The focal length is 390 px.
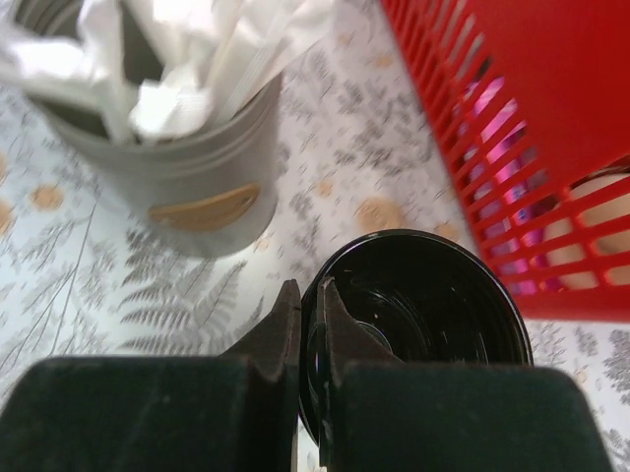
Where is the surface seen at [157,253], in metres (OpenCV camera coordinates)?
(-0.114, 0.009, 0.279)

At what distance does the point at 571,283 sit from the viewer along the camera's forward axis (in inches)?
8.48

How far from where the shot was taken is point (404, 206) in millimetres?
313

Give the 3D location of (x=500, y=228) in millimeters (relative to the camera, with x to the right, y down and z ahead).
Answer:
(130, -8, 271)

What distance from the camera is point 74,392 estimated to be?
1.27 inches

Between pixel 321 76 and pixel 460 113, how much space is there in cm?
13.0

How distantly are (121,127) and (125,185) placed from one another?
0.158 ft

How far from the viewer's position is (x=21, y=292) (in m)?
0.26

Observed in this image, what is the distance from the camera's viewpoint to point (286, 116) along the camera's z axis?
1.064 ft

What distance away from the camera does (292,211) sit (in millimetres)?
300

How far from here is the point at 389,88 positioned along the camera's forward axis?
34.6cm

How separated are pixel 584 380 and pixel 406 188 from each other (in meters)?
0.20

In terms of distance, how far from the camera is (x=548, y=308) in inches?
9.37

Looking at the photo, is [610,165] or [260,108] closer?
[260,108]

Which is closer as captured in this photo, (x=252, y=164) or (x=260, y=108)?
(x=260, y=108)

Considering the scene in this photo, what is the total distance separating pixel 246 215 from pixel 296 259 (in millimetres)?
71

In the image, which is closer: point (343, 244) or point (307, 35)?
point (307, 35)
